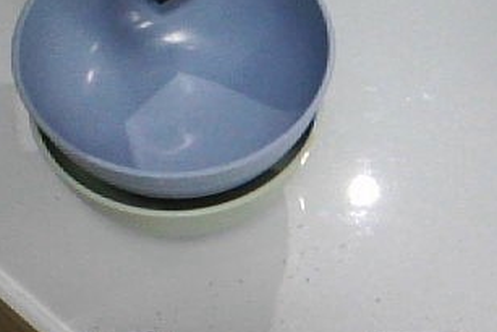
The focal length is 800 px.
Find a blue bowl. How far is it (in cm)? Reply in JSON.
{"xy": [177, 99], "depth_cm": 40.5}
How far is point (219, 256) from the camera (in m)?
0.39
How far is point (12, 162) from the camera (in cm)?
41.2
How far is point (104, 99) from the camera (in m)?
0.39
